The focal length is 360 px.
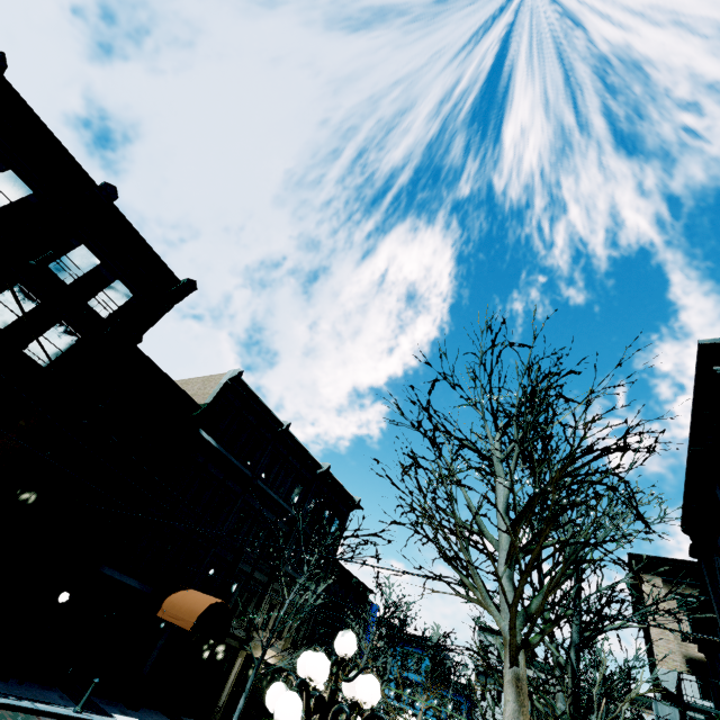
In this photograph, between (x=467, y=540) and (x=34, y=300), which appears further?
(x=34, y=300)

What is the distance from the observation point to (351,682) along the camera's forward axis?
152 inches

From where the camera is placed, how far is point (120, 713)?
1356 centimetres

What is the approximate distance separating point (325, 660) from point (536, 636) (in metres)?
3.21

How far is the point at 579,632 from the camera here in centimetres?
1125

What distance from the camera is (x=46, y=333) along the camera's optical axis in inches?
551

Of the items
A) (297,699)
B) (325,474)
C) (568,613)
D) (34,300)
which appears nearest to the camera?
(297,699)

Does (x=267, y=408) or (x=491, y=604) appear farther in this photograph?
(x=267, y=408)

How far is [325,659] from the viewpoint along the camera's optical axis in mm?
3490

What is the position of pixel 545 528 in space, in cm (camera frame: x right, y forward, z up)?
(231, 448, -210)

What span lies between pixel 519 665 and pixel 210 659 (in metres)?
20.4

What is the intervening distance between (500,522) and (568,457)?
1605 millimetres

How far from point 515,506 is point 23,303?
17586mm

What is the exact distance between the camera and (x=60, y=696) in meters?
12.5

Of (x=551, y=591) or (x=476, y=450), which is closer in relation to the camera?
(x=551, y=591)

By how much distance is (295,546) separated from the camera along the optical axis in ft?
78.2

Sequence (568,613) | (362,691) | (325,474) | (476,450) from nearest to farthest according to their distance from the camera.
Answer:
(362,691), (568,613), (476,450), (325,474)

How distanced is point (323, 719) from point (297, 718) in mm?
562

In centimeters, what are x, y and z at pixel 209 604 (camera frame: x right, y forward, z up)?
(-604, 1447, -983)

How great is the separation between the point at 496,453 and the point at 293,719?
5.30 metres

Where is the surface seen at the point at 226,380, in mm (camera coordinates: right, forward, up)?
(-7736, 20891, -1208)

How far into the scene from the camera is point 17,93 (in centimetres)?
1348

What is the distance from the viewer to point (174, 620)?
14.3 m
